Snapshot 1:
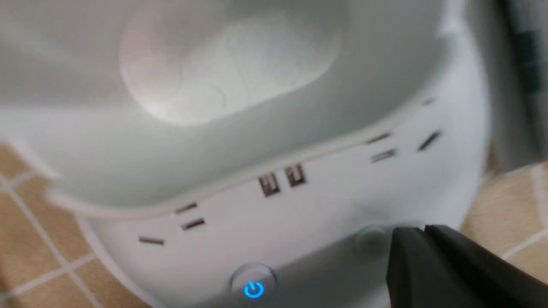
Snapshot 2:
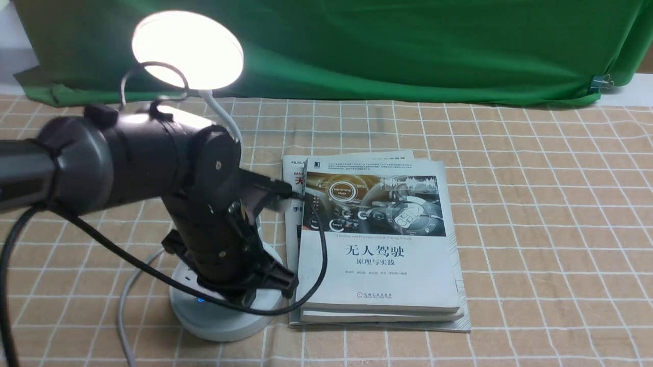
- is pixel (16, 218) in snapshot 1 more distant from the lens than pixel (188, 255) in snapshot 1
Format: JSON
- {"estimate": true}
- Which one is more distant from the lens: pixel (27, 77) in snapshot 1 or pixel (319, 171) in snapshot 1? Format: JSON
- {"estimate": "pixel (319, 171) in snapshot 1"}
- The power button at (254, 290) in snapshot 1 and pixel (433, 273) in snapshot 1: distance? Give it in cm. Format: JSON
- {"estimate_cm": 6.4}
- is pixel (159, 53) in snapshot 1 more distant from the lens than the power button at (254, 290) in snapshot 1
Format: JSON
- {"estimate": false}
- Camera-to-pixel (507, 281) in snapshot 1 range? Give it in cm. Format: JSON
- {"estimate_cm": 8.4}
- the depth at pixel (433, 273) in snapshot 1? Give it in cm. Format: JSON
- {"estimate_cm": 9.3}
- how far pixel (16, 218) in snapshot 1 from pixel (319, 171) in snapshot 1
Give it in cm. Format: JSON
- {"estimate_cm": 11.9}
